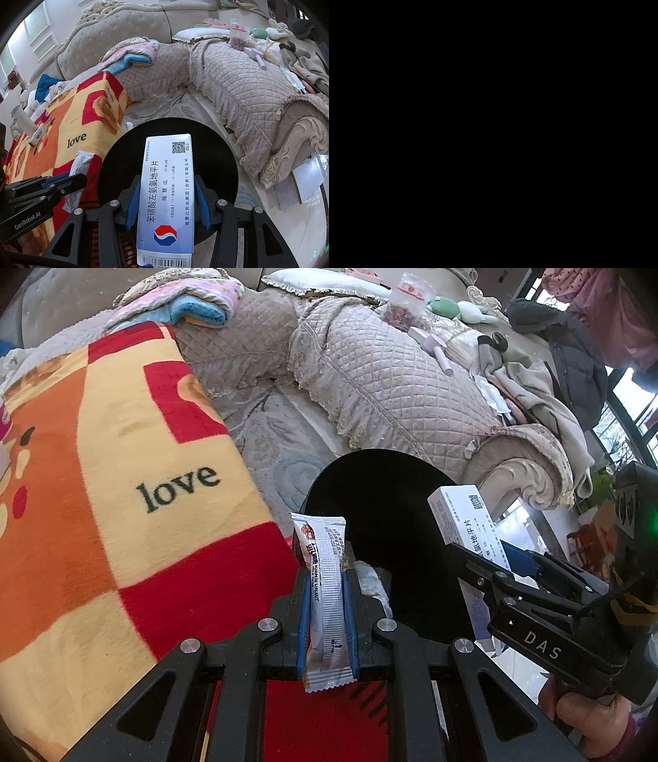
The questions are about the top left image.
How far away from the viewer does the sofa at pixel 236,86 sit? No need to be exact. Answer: Estimated at 48 centimeters.
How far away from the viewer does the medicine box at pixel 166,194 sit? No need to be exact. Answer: Estimated at 10 centimeters.
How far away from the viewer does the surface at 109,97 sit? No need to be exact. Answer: Estimated at 36 centimeters.
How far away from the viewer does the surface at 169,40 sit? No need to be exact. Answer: Estimated at 115 centimeters.
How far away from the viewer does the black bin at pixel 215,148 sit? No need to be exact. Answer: Estimated at 18 centimeters.
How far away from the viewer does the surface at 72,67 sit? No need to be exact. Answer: Estimated at 102 centimeters.
